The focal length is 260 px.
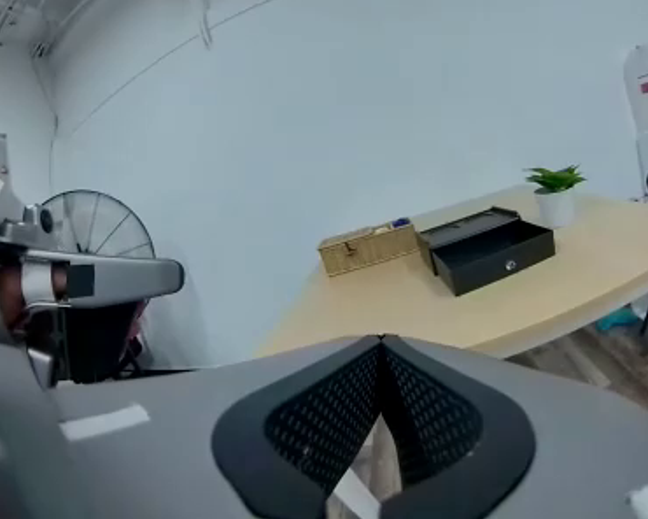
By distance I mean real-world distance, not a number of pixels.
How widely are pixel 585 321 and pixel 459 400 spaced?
0.42m

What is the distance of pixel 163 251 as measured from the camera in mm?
1771

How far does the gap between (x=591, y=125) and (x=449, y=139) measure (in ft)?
2.73

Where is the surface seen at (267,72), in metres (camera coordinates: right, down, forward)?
(-0.347, -0.962, 1.209)

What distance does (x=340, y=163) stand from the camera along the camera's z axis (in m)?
1.26

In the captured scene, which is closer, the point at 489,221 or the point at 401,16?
the point at 489,221

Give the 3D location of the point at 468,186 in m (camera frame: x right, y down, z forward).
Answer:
(0.701, -0.345, 1.128)

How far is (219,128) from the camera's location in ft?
4.52

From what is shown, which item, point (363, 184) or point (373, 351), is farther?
point (363, 184)

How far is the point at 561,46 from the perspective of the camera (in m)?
0.72

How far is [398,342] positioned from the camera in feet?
0.33

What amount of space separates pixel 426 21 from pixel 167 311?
2483 millimetres

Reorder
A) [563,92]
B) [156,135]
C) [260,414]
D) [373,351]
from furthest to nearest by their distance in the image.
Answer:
1. [156,135]
2. [563,92]
3. [373,351]
4. [260,414]

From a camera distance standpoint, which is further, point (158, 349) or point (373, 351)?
point (158, 349)

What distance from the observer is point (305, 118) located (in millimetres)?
1234

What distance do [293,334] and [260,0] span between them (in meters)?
1.68

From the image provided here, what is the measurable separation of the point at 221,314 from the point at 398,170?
1.44m

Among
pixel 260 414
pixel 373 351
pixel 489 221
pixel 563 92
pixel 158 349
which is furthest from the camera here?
pixel 158 349

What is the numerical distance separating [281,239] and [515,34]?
1680mm

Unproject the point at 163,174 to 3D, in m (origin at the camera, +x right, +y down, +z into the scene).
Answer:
(-1.044, -0.496, 1.580)

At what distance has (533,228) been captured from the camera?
45.3 centimetres

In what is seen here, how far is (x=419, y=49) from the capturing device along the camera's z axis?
97.0 cm

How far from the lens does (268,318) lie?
1.69 meters
